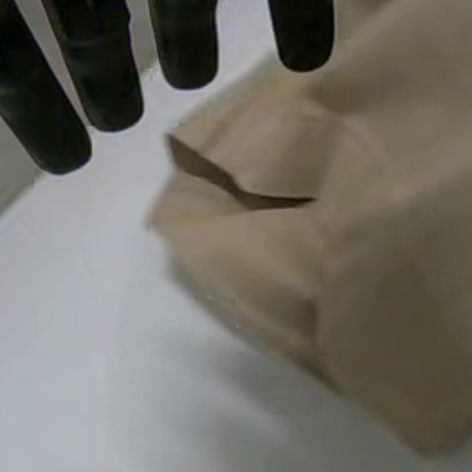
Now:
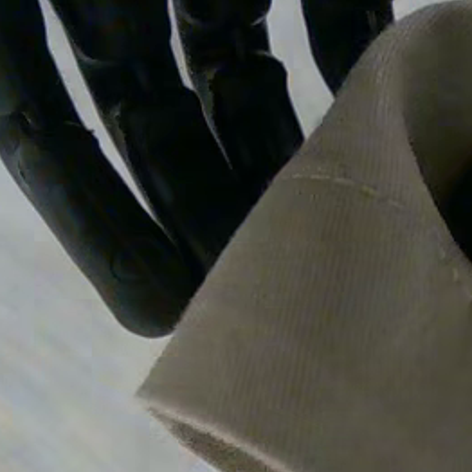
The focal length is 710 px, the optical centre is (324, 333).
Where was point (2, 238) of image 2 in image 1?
out of view
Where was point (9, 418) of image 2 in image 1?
out of view
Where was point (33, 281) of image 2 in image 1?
out of view
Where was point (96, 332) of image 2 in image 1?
out of view
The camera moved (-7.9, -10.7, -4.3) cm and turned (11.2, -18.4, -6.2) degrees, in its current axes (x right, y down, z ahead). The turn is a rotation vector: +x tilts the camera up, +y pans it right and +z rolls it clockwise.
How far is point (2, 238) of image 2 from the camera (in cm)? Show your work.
In image 1: out of view, so can't triangulate
Depth ≈ 55.3 cm
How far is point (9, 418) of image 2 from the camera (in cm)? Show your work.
In image 1: out of view, so can't triangulate
Depth ≈ 55.9 cm
